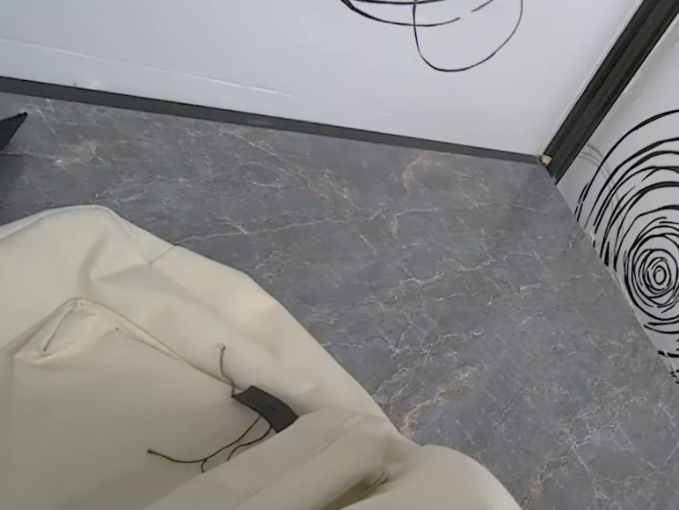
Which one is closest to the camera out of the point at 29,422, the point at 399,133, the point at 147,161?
the point at 29,422

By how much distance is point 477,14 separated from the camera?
0.622 meters

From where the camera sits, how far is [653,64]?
26.50 inches

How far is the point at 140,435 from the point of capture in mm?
348

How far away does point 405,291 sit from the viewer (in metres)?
0.515

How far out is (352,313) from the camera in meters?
0.481

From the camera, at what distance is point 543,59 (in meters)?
0.678

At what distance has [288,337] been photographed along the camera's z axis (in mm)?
397

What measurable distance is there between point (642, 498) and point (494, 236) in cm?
28.8

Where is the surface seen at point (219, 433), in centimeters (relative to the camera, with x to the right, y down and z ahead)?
(-6.4, 9.6, 35.5)

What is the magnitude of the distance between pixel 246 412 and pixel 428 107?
0.423m

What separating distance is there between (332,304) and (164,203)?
13.3cm

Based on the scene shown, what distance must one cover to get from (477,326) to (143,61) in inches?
13.32

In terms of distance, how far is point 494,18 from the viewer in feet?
2.061

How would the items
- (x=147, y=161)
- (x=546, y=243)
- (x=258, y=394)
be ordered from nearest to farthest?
1. (x=258, y=394)
2. (x=147, y=161)
3. (x=546, y=243)

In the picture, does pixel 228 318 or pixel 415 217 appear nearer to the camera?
pixel 228 318

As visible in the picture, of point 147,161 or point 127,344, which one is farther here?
point 147,161

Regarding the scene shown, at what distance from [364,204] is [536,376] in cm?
21.6

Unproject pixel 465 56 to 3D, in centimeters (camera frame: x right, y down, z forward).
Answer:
(13.7, -19.4, 64.9)

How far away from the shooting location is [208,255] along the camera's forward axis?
0.474m

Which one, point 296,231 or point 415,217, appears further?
point 415,217

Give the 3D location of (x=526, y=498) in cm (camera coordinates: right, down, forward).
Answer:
(13.8, 17.2, 41.1)

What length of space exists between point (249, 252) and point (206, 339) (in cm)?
11.7
